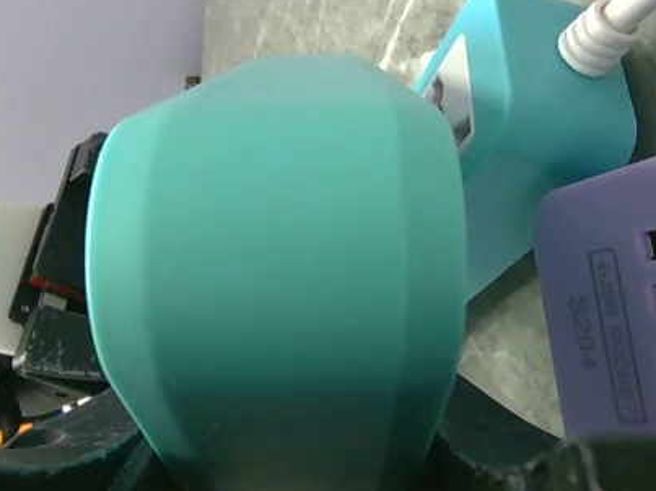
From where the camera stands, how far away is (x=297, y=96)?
6.9 centimetres

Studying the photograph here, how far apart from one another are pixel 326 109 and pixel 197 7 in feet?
2.053

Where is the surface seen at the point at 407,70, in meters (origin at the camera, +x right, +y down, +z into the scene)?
(0.031, -0.068, 0.248)

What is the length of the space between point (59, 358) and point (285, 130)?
16.8 cm

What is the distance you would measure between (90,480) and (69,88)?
26.44 inches

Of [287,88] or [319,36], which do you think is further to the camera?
[319,36]

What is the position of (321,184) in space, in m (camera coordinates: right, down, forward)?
(-0.001, -0.006, 0.063)

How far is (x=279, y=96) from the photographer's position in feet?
0.227

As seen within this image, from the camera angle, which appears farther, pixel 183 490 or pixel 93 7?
pixel 93 7

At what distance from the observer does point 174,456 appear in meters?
0.076

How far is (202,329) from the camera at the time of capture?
0.208 ft

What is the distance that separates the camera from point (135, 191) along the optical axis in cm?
6.4

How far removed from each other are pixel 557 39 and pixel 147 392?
0.381ft

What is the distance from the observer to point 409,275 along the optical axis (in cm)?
6.3

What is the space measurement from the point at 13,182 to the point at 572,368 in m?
0.707

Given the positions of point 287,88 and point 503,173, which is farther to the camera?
point 503,173

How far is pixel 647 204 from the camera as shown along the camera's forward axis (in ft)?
0.358

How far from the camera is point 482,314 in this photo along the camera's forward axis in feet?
0.709

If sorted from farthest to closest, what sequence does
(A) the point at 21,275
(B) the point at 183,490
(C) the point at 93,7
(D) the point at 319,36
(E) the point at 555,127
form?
(C) the point at 93,7 > (D) the point at 319,36 > (A) the point at 21,275 > (E) the point at 555,127 > (B) the point at 183,490

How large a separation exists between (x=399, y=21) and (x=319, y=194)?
206 mm

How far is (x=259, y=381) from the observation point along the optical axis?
0.066 metres

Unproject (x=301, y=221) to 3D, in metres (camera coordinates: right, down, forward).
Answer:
(-0.003, -0.002, 0.063)

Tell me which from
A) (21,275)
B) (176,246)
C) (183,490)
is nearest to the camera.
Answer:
(176,246)
